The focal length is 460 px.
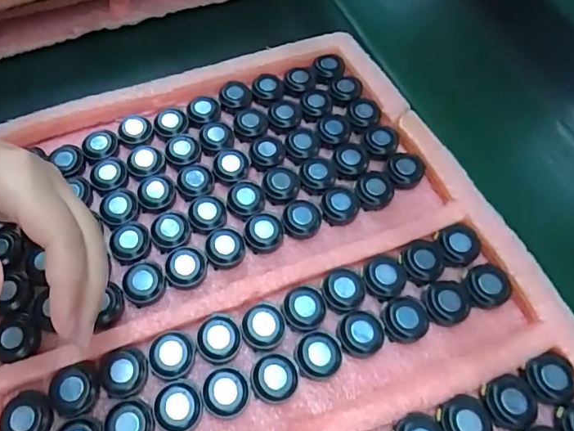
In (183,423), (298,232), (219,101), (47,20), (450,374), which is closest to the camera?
(183,423)

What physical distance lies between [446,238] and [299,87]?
176 mm

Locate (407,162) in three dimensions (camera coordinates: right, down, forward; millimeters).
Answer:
(92, -43, 376)

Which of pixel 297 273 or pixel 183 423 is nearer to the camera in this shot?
pixel 183 423

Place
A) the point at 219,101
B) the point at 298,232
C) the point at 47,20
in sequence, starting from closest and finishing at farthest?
the point at 298,232
the point at 219,101
the point at 47,20

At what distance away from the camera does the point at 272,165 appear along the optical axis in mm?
364

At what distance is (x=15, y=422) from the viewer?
0.254 meters

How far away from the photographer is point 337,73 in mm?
418

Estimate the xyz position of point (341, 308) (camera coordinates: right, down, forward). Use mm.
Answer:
(35, 62, 318)

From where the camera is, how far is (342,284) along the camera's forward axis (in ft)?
1.056

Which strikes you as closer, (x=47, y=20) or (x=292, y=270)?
(x=292, y=270)

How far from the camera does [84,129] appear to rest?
1.228 feet

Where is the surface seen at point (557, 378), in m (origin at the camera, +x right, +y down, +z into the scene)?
(0.162, 0.098, 0.311)

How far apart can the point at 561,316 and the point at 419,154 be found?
0.146m

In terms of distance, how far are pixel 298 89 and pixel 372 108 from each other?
6.5 cm

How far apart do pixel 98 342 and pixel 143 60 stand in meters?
0.308

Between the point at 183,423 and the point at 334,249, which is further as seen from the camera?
the point at 334,249

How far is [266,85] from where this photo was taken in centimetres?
40.2

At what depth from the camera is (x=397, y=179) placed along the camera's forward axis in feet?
1.224

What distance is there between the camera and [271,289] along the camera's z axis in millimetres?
317

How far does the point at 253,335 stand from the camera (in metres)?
0.301

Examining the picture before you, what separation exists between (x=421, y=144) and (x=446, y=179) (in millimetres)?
35

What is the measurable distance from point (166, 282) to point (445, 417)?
0.635 feet
